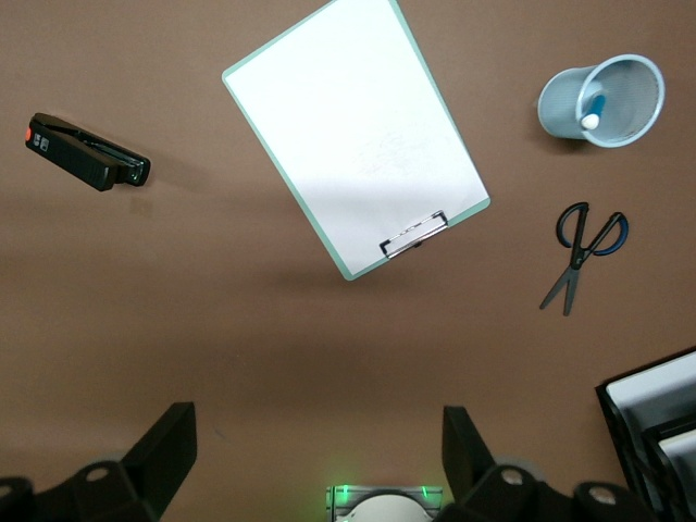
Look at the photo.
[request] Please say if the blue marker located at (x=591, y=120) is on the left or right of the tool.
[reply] Right
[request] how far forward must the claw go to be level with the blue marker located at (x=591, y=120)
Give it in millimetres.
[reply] Approx. 272 mm
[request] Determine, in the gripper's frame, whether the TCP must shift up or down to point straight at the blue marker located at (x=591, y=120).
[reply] Up
